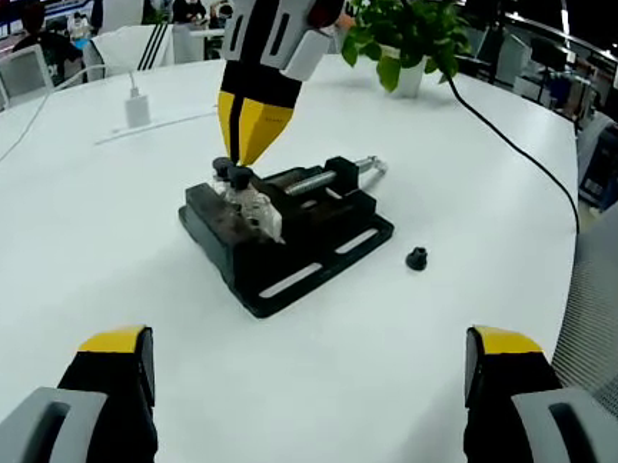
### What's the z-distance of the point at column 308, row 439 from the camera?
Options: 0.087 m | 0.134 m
0.134 m

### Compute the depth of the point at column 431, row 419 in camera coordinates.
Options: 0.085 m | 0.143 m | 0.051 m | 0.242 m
0.143 m

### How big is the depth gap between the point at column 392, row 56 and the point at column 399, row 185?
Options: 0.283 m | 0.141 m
0.283 m

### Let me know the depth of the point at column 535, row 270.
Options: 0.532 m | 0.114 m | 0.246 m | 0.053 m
0.246 m

